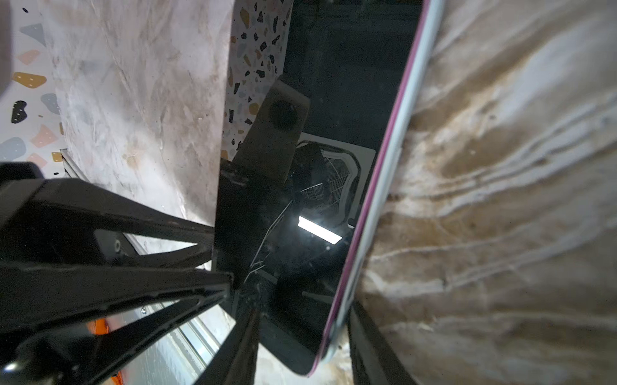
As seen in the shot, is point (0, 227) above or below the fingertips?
above

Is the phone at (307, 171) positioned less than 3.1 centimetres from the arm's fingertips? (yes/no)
no

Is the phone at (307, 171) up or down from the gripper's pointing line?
up

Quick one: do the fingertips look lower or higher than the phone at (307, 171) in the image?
lower

